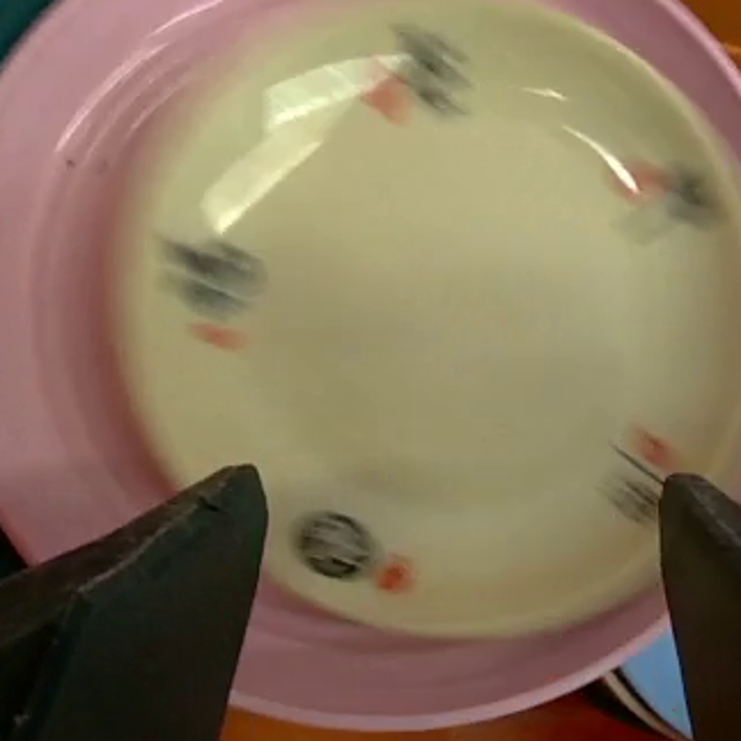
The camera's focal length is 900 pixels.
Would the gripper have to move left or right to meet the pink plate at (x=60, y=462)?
Left

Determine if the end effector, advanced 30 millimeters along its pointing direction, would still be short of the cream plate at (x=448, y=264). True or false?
True

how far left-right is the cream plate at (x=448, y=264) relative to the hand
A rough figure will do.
4 millimeters left

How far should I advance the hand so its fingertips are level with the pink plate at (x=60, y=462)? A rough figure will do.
18 millimeters

